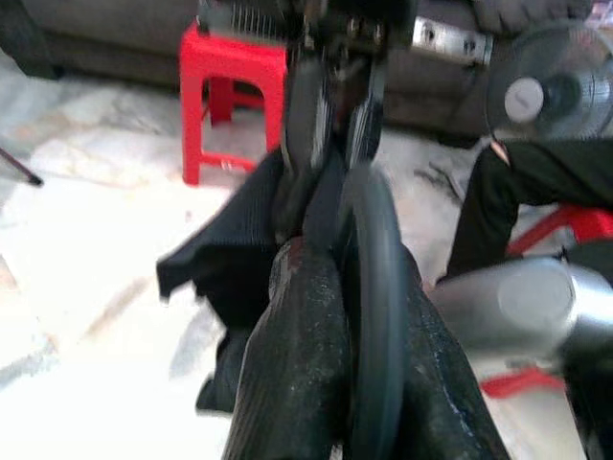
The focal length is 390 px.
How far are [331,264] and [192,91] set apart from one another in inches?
42.62

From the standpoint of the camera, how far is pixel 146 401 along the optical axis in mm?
815

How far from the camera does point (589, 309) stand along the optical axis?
28.7 cm

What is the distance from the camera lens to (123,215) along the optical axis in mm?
1092

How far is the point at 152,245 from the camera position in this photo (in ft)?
3.423

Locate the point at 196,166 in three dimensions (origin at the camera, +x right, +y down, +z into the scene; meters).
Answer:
(-0.346, -0.194, 1.173)

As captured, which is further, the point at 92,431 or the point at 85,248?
the point at 85,248

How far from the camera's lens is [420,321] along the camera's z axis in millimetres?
63

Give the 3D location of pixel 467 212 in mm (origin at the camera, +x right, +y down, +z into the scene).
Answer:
(346, -39, 845)

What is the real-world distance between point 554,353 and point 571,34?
3.116ft

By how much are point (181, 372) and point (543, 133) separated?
42.54 inches

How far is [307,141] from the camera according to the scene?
5.76 inches

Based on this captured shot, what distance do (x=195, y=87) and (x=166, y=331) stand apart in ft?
2.067

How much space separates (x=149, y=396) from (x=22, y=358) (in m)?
0.295

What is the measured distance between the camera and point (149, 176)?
1.192 metres

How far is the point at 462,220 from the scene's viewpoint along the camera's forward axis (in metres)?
0.863

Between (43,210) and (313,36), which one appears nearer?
(313,36)

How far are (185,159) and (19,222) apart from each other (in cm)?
47.1

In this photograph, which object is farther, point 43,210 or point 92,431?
point 43,210

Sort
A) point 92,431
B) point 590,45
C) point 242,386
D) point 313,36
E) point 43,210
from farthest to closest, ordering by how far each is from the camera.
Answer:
point 43,210
point 590,45
point 92,431
point 313,36
point 242,386

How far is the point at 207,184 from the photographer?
1204 mm

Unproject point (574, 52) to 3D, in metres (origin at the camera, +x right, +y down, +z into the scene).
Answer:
(0.640, -0.431, 0.929)

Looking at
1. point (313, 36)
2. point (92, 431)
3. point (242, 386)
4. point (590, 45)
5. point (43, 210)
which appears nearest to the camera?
point (242, 386)
